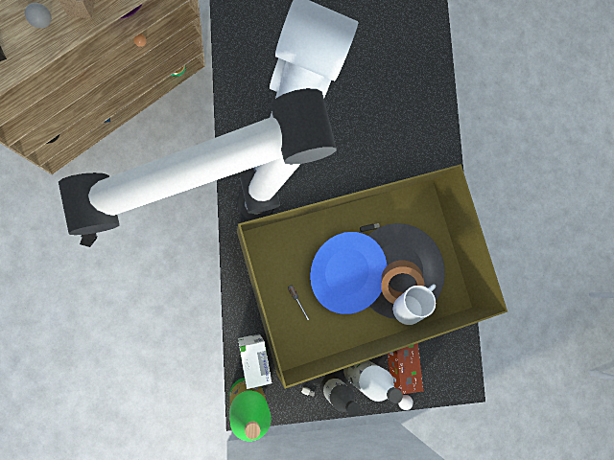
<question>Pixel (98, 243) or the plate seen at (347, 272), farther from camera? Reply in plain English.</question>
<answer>Pixel (98, 243) is farther.</answer>
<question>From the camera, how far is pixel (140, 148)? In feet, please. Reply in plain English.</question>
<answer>Estimated at 6.7 ft.</answer>
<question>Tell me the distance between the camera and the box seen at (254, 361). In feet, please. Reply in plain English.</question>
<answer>Maybe 3.5 ft.</answer>
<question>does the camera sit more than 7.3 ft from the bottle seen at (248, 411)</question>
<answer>no</answer>
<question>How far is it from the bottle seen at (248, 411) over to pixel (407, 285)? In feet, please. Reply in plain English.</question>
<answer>I'd say 1.9 ft.</answer>
